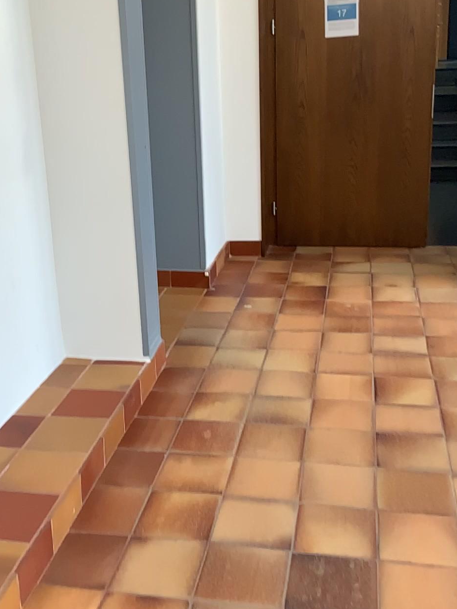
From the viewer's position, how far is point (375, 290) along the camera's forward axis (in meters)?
4.67

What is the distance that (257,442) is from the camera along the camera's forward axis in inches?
119

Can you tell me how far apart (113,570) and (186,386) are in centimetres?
126

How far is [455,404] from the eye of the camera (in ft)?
10.7

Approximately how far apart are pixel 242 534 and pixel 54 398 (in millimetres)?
1078

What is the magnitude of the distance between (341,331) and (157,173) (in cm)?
143

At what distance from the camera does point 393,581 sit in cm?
227

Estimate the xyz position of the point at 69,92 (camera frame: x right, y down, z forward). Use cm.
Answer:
(-65, -86, 311)

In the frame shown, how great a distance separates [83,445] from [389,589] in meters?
1.12

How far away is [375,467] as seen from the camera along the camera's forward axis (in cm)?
283

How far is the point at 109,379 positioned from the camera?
3.39 m

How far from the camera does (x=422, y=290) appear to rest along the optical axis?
4646 millimetres

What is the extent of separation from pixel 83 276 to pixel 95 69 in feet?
2.91

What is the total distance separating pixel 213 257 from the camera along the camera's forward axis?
4929 mm

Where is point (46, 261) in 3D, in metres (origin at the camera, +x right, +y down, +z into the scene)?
(-0.78, -0.18, 3.33)

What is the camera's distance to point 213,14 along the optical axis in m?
4.48

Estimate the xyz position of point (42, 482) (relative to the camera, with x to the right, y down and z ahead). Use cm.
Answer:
(-60, 58, 255)
